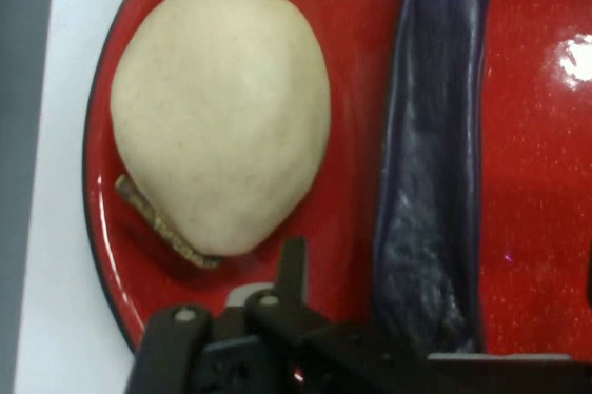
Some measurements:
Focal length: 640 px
### Does the pale fruit near column 218, row 117 have a width smaller than 20 cm? Answer in JSON.
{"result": true}

### In the picture, is the pale fruit near column 218, row 117 further left or further right than the red plate near column 579, row 152? Answer in JSON.
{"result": "left"}

### Moving the eggplant near column 438, row 152 horizontally to reach the pale fruit near column 218, row 117: right or left? Answer in JSON.
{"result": "left"}

